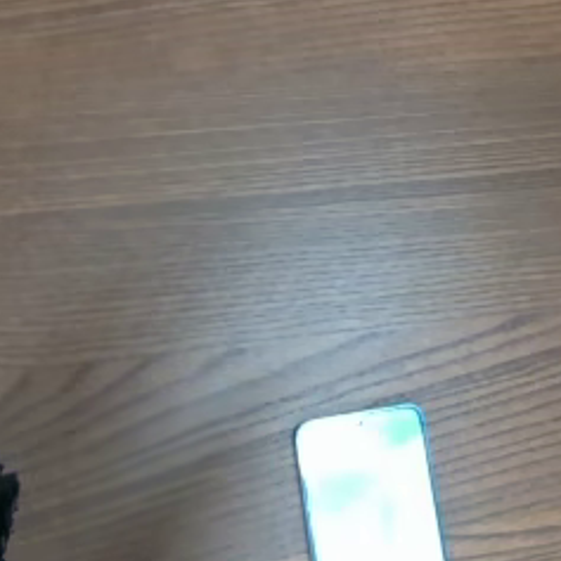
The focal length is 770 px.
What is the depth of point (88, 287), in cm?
44.2
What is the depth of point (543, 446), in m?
0.48
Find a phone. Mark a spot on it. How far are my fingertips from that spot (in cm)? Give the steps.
Where the fingertips would meet: at (373, 487), depth ≈ 9.5 cm
Phone: at (360, 450), depth ≈ 44.3 cm
Forward = object depth - fingertip depth = 44.3 - 9.5 = 34.8 cm
Right of the fingertips ≈ -1.1 cm
Down from the fingertips ≈ 10.2 cm
Distance = sqrt(forward^2 + right^2 + down^2) = sqrt(34.8^2 + (-1.1)^2 + 10.2^2) = 36.3 cm
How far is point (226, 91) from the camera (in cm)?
49.0
